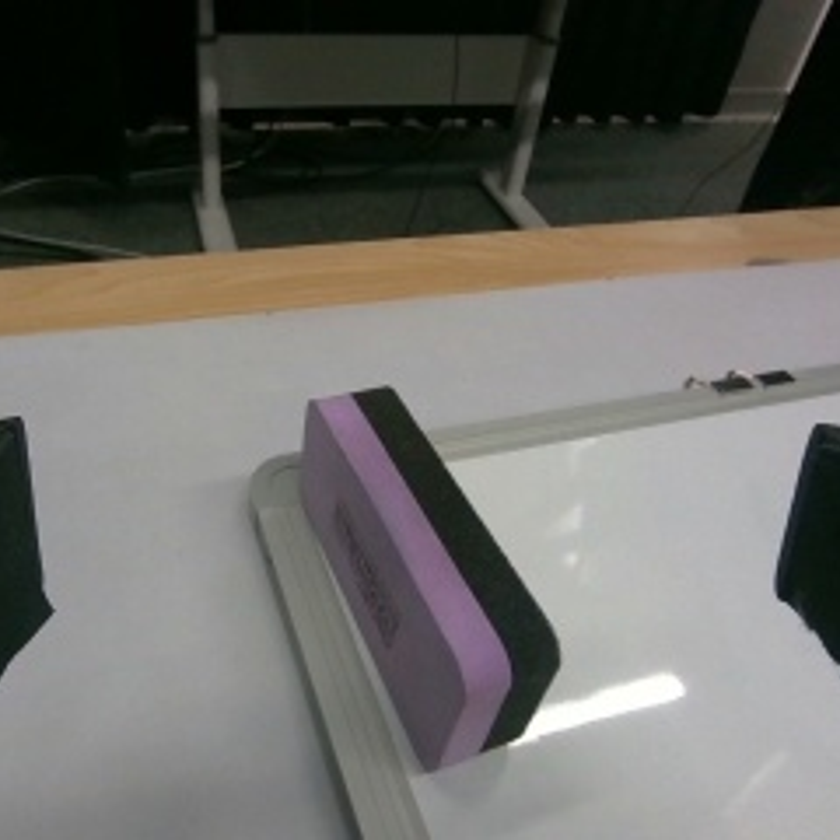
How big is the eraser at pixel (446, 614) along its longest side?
The estimated length of the eraser at pixel (446, 614) is 10.9 centimetres.
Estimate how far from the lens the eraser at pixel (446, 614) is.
From the lens, the eraser at pixel (446, 614) is about 18.5 centimetres away.
